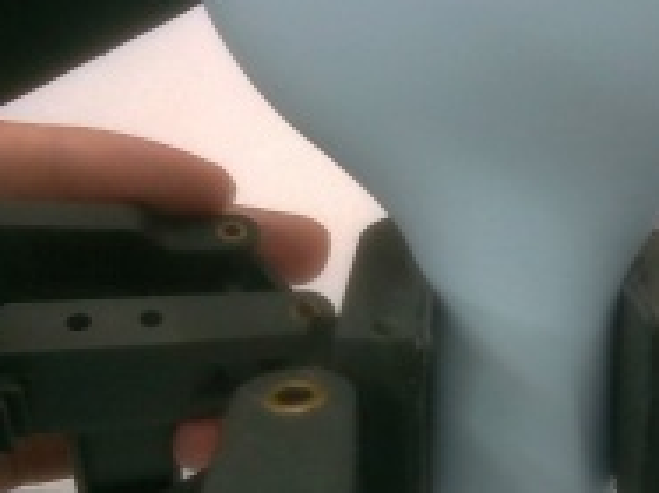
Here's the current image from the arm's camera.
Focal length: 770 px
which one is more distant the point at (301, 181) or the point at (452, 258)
the point at (301, 181)
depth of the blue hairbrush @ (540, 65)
approx. 68 millimetres
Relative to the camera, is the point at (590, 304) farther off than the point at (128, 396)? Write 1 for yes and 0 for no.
0
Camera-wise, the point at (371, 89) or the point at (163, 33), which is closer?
the point at (371, 89)
